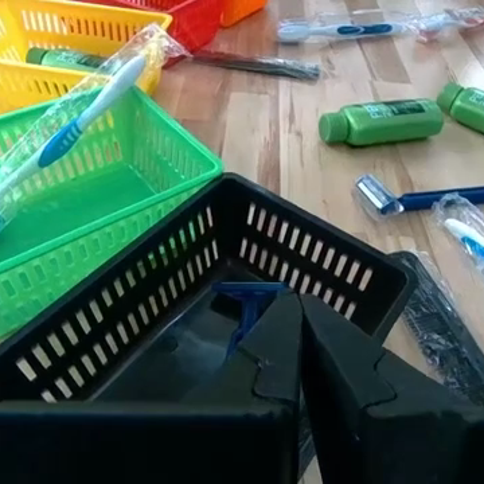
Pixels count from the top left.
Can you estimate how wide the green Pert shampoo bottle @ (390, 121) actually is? 3.2 centimeters
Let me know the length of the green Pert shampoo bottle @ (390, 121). 10.1 centimeters
